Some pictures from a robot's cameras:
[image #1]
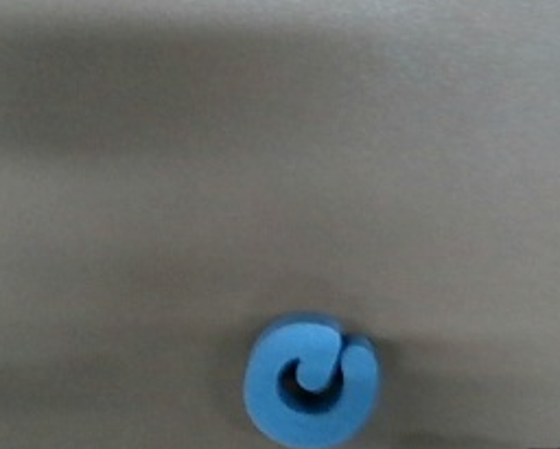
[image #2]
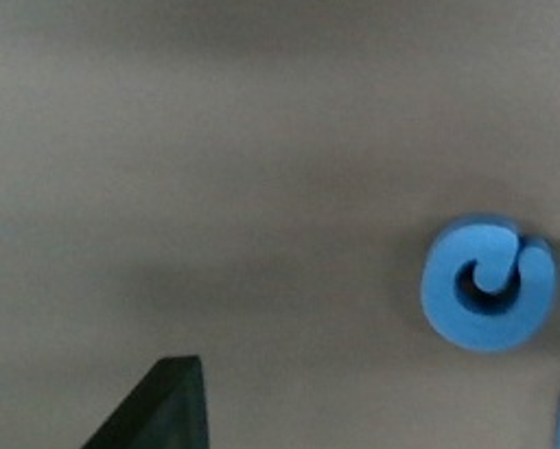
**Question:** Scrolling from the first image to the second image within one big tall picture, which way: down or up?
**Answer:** Down

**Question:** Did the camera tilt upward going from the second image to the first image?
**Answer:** Yes

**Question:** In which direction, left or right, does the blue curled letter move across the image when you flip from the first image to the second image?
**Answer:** Right

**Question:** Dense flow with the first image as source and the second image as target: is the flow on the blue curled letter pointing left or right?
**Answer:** Right

